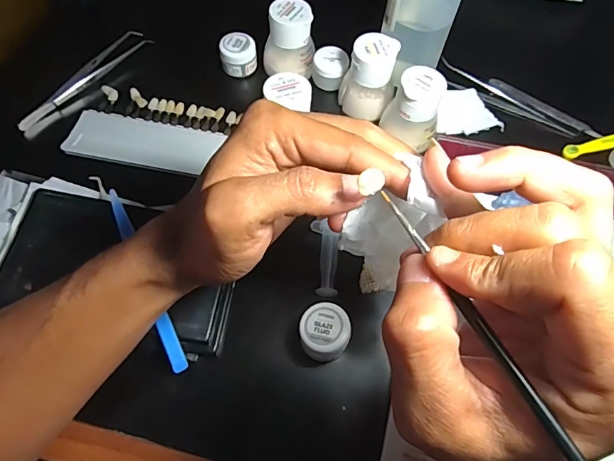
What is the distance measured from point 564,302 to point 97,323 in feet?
0.680

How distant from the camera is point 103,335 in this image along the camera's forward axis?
0.233m

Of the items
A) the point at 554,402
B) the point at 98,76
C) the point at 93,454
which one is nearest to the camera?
the point at 554,402

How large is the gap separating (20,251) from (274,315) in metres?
0.181

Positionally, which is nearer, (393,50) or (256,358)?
(256,358)

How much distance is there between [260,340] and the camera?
1.039 feet

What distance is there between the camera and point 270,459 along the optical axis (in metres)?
0.283

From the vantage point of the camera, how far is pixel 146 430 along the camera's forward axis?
288mm

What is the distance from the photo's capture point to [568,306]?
0.386 feet

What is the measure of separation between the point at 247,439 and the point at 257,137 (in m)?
0.199

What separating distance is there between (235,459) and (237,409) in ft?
0.096

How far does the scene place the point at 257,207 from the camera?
179 millimetres

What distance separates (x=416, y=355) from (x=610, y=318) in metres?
0.053

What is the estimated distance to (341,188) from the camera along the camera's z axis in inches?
7.40

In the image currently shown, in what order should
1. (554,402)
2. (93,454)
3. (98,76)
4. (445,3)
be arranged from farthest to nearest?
(98,76)
(445,3)
(93,454)
(554,402)

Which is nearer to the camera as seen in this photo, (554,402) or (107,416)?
(554,402)

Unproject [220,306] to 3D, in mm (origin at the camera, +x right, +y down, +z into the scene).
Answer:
(-60, 53, 314)

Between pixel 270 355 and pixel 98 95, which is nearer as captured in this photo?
pixel 270 355

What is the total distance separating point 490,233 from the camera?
14.6 cm

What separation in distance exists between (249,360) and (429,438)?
0.188 m

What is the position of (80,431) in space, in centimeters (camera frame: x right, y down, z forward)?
(-13.9, 12.3, 28.2)

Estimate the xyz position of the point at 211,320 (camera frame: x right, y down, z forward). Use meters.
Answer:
(-0.065, 0.061, 0.306)

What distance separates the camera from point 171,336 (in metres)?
0.293
